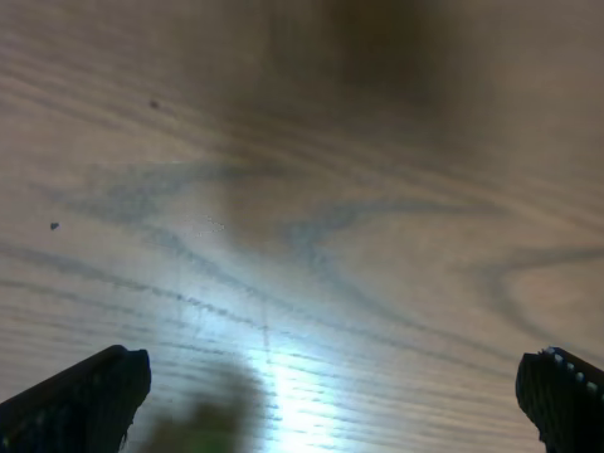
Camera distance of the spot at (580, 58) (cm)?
About 21.9cm.

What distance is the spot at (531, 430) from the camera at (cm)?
About 23.9cm.

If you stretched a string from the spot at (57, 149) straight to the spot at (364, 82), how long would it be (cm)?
About 16.0cm.

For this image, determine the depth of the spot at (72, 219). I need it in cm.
About 21.8cm.

